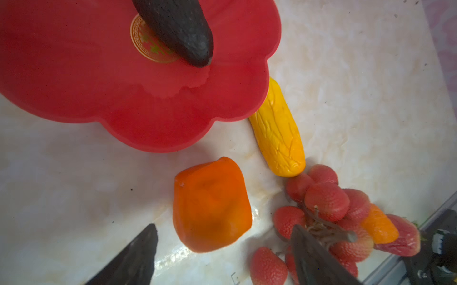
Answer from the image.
(1) Which vertical line of a 3x3 composition grid lies closer to the gold emblem: left or right?
Solution: left
(2) To make the gold emblem as far from the camera as the big orange near x=210, y=205, which way would the gold emblem need to move, toward the camera or away from the camera?
Solution: toward the camera
(3) If someone wants the gripper to back off from the gold emblem, which way, left or right, should they move it in the camera's view?
Solution: right
(4) Moving straight at a fixed speed, which of the gold emblem or the big orange near x=210, y=205 would take the camera more seconds to touch?
Solution: the gold emblem
(5) Reading the photo as a north-up map, which of the big orange near x=210, y=205 or the gold emblem would you reach first when walking in from its southern edge?
Solution: the big orange
(6) If the photo were flipped upside down, which of the gold emblem or the big orange near x=210, y=205 would end up nearer the bottom edge?
Solution: the gold emblem
